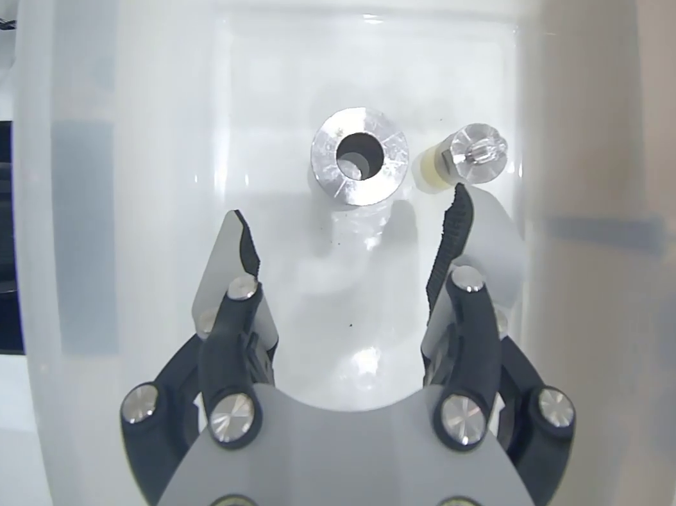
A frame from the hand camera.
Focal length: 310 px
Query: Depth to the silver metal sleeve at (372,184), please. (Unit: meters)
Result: 0.118
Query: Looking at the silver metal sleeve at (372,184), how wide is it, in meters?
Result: 0.038
